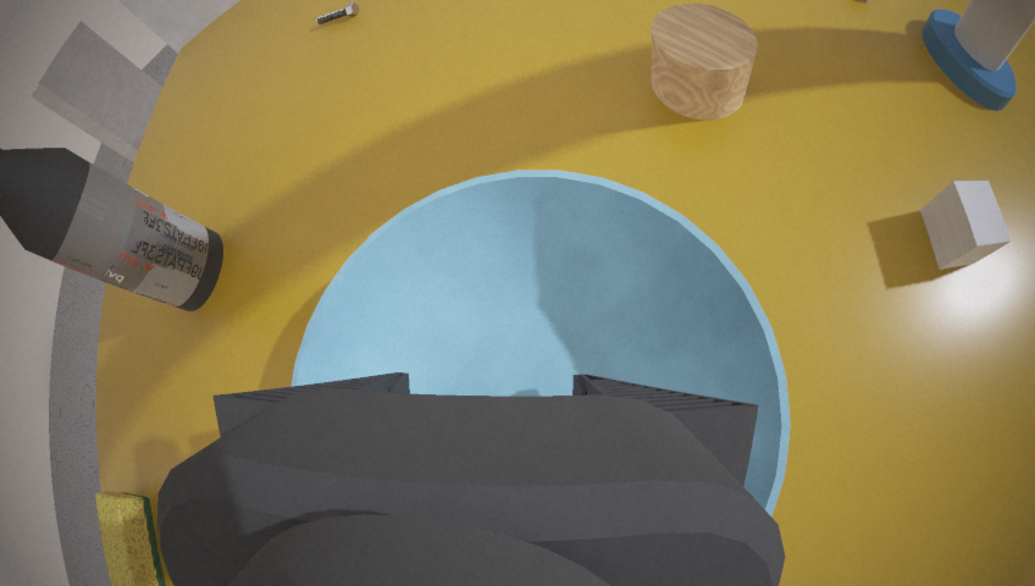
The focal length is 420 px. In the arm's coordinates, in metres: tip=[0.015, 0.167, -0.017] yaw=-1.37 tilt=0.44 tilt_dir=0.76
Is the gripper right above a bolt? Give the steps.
Bolt: at (348, 11)
Spot straight below the gripper: (506, 392)
Gap right in the image ≈ -0.146 m
Gap up in the image ≈ 0.310 m
Image right, in the arm's axes = (cos(yaw), sin(yaw)) = (cos(-1.37), sin(-1.37)) = (0.199, -0.980)
Image up, in the arm's axes = (-sin(yaw), cos(yaw)) = (0.980, 0.199)
Move = gap right × image right + gap up × image up = -0.146 × (0.199, -0.980) + 0.310 × (0.980, 0.199) = (0.275, 0.205) m
Target = tip + move = (0.015, 0.167) + (0.275, 0.205) = (0.290, 0.372) m
Length of the move = √(0.275² + 0.205²) = 0.343 m
Lined up (within 0.02 m)? 0.343 ≥ 0.02, so no
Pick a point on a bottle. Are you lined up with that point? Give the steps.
Bottle: at (106, 227)
Spot straight below the gripper: (506, 392)
Gap right in the image ≈ -0.215 m
Gap up in the image ≈ 0.072 m
Image right, in the arm's axes = (cos(yaw), sin(yaw)) = (cos(-1.37), sin(-1.37)) = (0.199, -0.980)
Image up, in the arm's axes = (-sin(yaw), cos(yaw)) = (0.980, 0.199)
Move = gap right × image right + gap up × image up = -0.215 × (0.199, -0.980) + 0.072 × (0.980, 0.199) = (0.028, 0.225) m
Target = tip + move = (0.015, 0.167) + (0.028, 0.225) = (0.043, 0.392) m
Length of the move = √(0.028² + 0.225²) = 0.227 m
Lined up (within 0.02 m)? 0.227 ≥ 0.02, so no
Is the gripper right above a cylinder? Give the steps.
Cylinder: at (701, 60)
Spot straight below the gripper: (506, 392)
Gap right in the image ≈ 0.099 m
Gap up in the image ≈ 0.137 m
Image right, in the arm's axes = (cos(yaw), sin(yaw)) = (cos(-1.37), sin(-1.37)) = (0.199, -0.980)
Image up, in the arm's axes = (-sin(yaw), cos(yaw)) = (0.980, 0.199)
Move = gap right × image right + gap up × image up = 0.099 × (0.199, -0.980) + 0.137 × (0.980, 0.199) = (0.154, -0.070) m
Target = tip + move = (0.015, 0.167) + (0.154, -0.070) = (0.169, 0.097) m
Length of the move = √(0.154² + (-0.070)²) = 0.169 m
Lined up (within 0.02 m)? 0.169 ≥ 0.02, so no
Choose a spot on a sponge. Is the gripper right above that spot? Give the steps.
Sponge: at (128, 540)
Spot straight below the gripper: (506, 392)
Gap right in the image ≈ -0.294 m
Gap up in the image ≈ -0.137 m
Image right, in the arm's axes = (cos(yaw), sin(yaw)) = (cos(-1.37), sin(-1.37)) = (0.199, -0.980)
Image up, in the arm's axes = (-sin(yaw), cos(yaw)) = (0.980, 0.199)
Move = gap right × image right + gap up × image up = -0.294 × (0.199, -0.980) + (-0.137) × (0.980, 0.199) = (-0.193, 0.261) m
Target = tip + move = (0.015, 0.167) + (-0.193, 0.261) = (-0.178, 0.428) m
Length of the move = √((-0.193)² + 0.261²) = 0.325 m
Lined up (within 0.02 m)? 0.325 ≥ 0.02, so no
